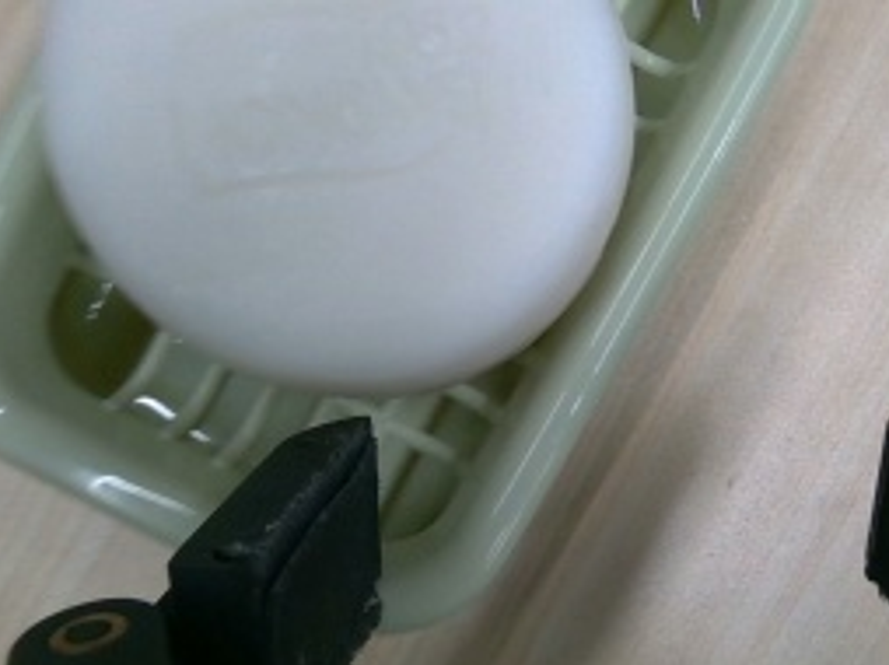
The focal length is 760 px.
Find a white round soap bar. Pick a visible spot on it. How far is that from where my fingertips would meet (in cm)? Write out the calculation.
Where the fingertips would meet: at (625, 470), depth ≈ 11.4 cm
White round soap bar: at (341, 166), depth ≈ 8.7 cm
Ahead = object depth − fingertip depth = 8.7 − 11.4 = -2.7 cm
Right of the fingertips ≈ -3.5 cm
Down from the fingertips ≈ -3.7 cm
Straight-line distance = √(ahead² + right² + down²) = √((-2.7)² + (-3.5)² + (-3.7)²) = 5.8 cm
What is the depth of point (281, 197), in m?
0.087
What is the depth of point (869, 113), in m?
0.137
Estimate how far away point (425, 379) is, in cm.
9.4
